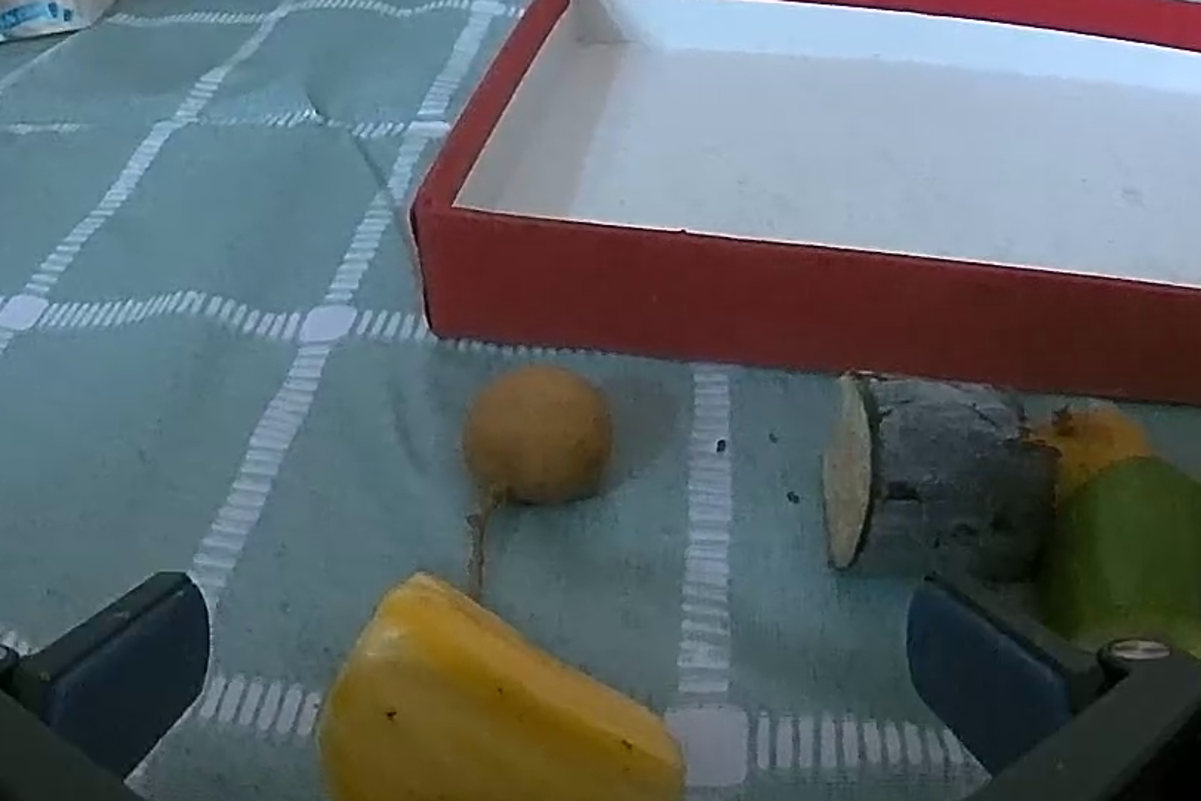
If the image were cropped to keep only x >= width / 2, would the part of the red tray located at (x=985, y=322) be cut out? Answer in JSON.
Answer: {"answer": "no"}
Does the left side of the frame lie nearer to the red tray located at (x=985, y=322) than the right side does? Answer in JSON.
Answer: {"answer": "no"}
